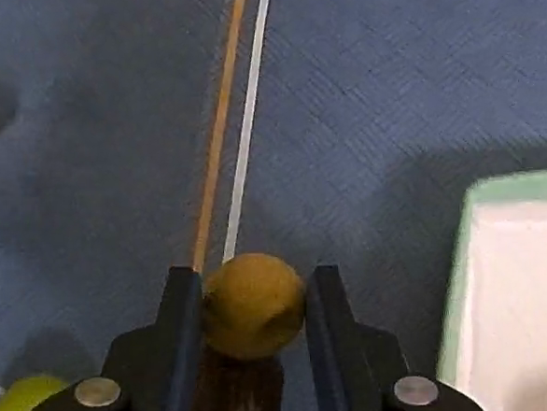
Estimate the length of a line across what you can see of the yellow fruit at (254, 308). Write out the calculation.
True span ~ 2.4 cm
Opposite edges: (254, 253), (254, 360)
Span in pixels = 360 - 253 = 107 px
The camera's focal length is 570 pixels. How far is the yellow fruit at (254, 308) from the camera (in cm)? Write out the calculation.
Distance from the camera = focal length * true span / span in pixels = 570 * 2.4 / 107 = 12.8 cm
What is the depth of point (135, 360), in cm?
8.7
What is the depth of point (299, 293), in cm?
12.2
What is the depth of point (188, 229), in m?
0.181
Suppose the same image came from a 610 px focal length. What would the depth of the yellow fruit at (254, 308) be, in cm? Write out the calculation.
Distance from the camera = focal length * true span / span in pixels = 610 * 2.4 / 107 = 13.7 cm
